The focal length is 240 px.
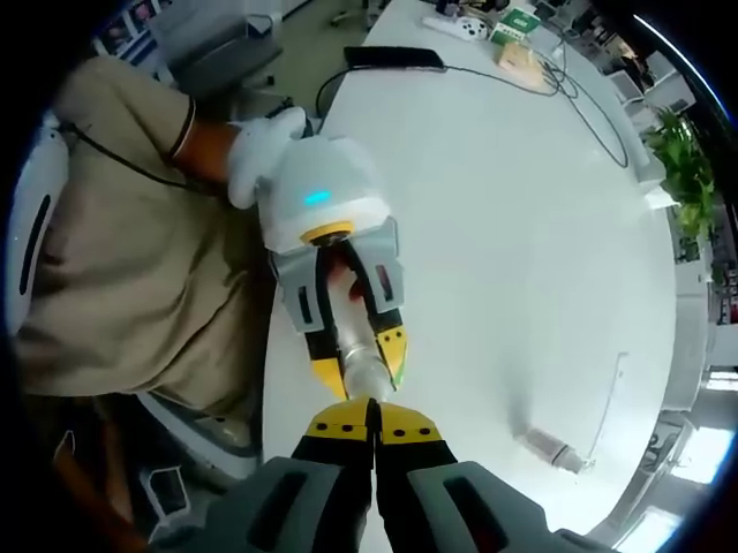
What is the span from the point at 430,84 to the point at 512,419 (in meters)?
0.48

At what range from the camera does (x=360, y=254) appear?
168 mm

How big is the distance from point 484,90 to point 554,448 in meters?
0.53

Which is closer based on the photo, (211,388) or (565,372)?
(211,388)

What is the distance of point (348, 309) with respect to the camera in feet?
0.73

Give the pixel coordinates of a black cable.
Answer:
[453, 68]

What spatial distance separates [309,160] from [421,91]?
0.29m

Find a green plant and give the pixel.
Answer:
(690, 180)

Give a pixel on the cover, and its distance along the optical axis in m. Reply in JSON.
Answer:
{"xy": [547, 448], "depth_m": 0.179}

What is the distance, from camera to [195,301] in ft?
0.67

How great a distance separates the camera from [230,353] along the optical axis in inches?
9.10

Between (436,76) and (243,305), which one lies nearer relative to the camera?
(243,305)

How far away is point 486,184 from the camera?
0.26m

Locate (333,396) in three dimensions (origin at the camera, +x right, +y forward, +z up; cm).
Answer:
(-4.5, 22.1, -11.2)

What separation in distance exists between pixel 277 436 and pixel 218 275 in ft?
0.61

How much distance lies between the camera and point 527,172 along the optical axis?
277 millimetres

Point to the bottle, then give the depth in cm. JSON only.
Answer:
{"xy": [363, 366], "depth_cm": 17.3}

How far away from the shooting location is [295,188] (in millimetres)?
96

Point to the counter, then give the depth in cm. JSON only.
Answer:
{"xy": [519, 230], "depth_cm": 26.2}

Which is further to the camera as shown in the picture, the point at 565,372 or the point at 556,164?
the point at 556,164

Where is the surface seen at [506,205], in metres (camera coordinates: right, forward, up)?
(0.158, 0.263, 0.097)

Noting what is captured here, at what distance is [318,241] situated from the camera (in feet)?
0.40
